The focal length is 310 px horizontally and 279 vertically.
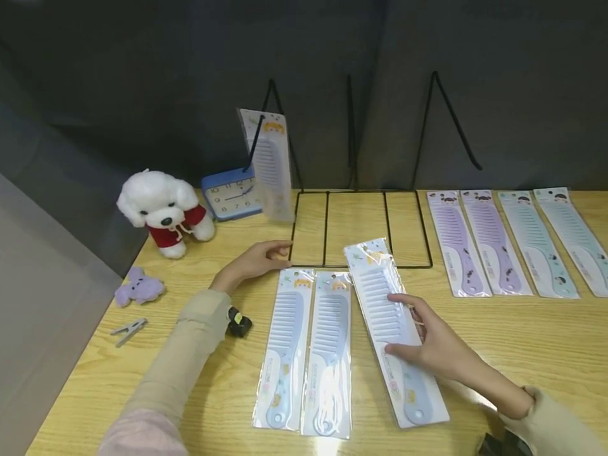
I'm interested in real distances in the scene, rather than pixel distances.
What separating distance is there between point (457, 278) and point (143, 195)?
52.6 centimetres

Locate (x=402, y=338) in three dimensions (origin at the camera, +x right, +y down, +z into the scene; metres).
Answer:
(0.125, 0.155, 0.389)

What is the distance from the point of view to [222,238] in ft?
2.079

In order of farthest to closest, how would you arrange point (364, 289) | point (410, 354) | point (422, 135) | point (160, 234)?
point (160, 234) > point (422, 135) > point (364, 289) > point (410, 354)

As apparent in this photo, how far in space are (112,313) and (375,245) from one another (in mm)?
473

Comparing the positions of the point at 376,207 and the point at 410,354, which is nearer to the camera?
the point at 410,354

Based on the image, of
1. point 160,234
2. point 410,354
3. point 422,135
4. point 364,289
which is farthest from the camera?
point 160,234

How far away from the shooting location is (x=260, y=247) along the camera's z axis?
0.530 metres

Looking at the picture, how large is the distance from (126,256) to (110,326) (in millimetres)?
140

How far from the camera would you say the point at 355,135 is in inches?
20.86

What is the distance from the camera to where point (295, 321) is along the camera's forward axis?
1.618 ft

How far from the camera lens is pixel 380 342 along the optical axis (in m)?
0.397

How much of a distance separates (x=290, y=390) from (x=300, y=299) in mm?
148

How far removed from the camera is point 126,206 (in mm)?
500

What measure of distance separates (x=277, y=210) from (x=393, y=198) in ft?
0.824

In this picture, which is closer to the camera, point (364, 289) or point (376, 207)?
point (364, 289)

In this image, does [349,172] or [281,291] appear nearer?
[281,291]

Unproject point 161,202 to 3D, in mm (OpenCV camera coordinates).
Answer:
(-226, -45, 503)

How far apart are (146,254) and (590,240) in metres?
0.823

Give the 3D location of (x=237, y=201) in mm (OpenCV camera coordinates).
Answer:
(-137, -60, 648)

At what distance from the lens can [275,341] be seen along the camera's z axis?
47.8 cm

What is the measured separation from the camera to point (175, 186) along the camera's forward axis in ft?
1.707

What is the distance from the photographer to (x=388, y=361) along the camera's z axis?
1.282 feet
